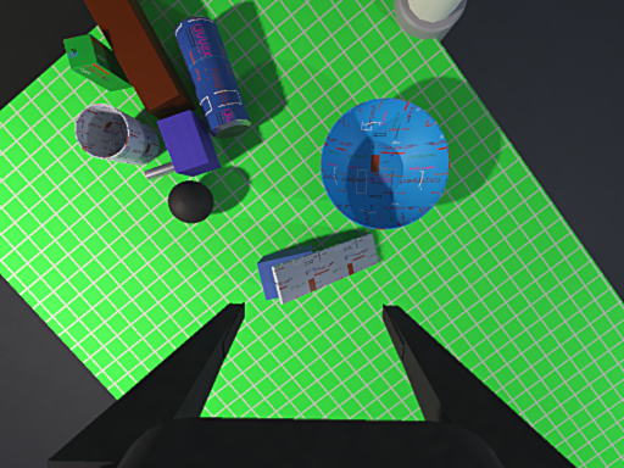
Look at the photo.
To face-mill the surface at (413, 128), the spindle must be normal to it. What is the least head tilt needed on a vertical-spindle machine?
About 52°.
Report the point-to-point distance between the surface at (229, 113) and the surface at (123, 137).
About 16.2 cm.
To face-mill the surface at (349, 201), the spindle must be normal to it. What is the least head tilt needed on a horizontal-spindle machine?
About 42°.
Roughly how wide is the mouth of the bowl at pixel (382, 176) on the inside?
About 15.5 cm.
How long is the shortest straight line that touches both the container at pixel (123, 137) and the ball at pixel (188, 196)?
About 5.6 cm.
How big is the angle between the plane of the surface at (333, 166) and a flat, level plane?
About 49°.
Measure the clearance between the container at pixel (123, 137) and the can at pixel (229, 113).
About 7.7 cm.
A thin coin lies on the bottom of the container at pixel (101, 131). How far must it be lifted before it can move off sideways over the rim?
About 6.7 cm.
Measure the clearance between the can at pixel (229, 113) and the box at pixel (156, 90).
About 1.3 cm.
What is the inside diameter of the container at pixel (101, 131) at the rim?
About 5.8 cm.
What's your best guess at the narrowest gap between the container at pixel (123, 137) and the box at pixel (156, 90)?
About 2.0 cm.
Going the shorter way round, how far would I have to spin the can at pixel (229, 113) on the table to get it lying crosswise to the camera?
About 71°.
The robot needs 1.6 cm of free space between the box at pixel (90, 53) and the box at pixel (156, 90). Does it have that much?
No.
